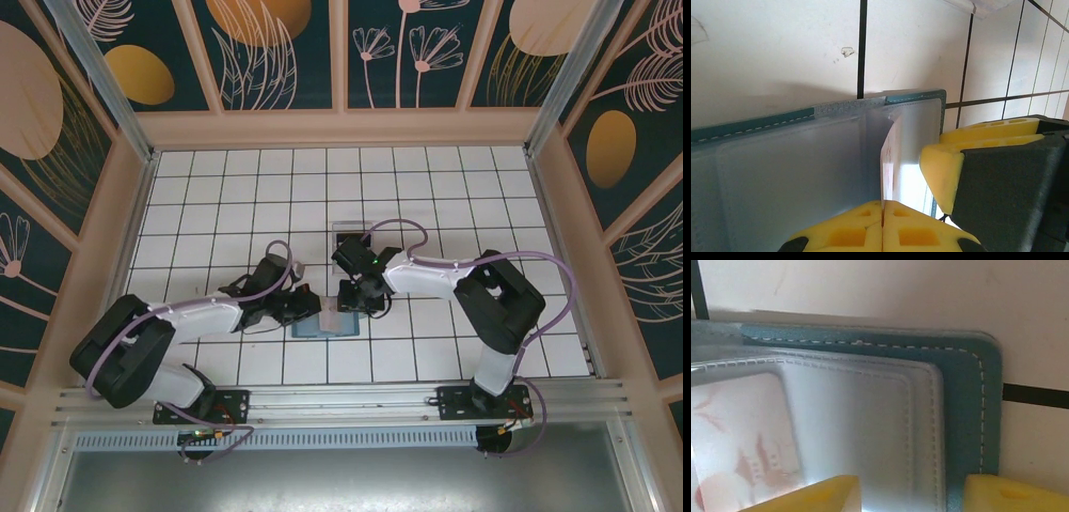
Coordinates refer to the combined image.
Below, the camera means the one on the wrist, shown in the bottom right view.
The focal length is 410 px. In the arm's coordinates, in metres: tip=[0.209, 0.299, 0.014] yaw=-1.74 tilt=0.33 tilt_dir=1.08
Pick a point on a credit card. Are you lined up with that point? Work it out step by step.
Credit card: pixel (737, 439)
Spot straight below the gripper: (915, 495)
Offset right in the picture: about -0.040 m
Offset up in the picture: about 0.013 m
Picture right, in the arm's axes = (cos(yaw), sin(yaw)) = (cos(-1.74), sin(-1.74)) = (-0.168, -0.986)
Picture up, in the arm's axes = (-sin(yaw), cos(yaw)) = (0.986, -0.168)
Move = offset right * picture right + offset up * picture up = -0.040 * (-0.168, -0.986) + 0.013 * (0.986, -0.168) = (0.020, 0.037) m
Target = tip + move = (0.209, 0.299) + (0.020, 0.037) = (0.229, 0.336) m
Distance to move = sqrt(0.020^2 + 0.037^2) = 0.042 m
Lined up (within 0.02 m)? 0.042 >= 0.02, so no
